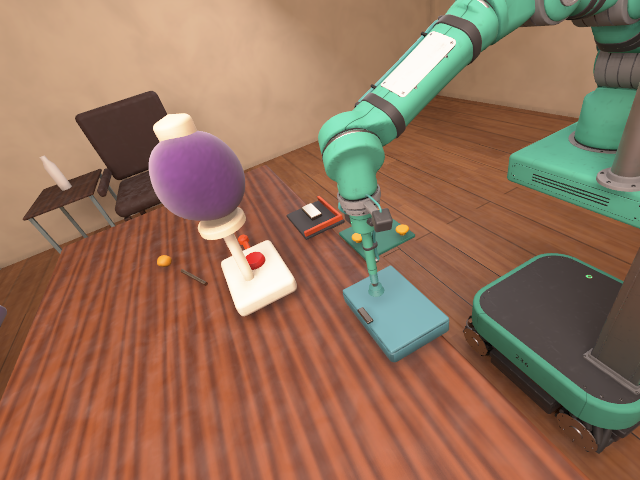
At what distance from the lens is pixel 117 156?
2.356 metres

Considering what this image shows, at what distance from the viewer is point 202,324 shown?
2.687ft

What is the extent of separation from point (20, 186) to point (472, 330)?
3.612 meters

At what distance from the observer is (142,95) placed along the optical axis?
2.261 meters

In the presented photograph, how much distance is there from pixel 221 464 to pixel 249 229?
72.1cm

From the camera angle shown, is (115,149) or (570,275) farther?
(115,149)

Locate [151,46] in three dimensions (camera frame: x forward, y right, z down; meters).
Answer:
(2.718, -1.415, -1.625)

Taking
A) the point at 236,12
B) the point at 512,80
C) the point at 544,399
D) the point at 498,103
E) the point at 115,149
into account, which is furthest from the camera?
the point at 498,103

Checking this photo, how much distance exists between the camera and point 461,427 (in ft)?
1.672

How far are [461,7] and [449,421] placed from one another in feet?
2.027

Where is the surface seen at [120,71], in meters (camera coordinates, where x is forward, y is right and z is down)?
(2.709, -1.670, -1.410)

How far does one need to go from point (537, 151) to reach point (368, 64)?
10.692 ft

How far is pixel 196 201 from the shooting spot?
609 mm

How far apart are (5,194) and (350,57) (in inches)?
136.51

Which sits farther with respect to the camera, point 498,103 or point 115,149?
point 498,103

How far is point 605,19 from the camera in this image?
0.565 meters

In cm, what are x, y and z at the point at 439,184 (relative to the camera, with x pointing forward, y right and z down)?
(241.7, 89.2, -41.4)

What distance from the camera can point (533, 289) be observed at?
121.3 centimetres

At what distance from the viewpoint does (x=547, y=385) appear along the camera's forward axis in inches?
39.86

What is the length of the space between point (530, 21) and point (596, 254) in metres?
1.564

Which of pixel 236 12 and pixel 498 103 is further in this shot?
pixel 498 103

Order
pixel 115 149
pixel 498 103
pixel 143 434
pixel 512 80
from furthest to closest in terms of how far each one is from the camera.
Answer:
pixel 498 103
pixel 512 80
pixel 115 149
pixel 143 434

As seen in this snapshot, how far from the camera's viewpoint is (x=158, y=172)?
571 mm
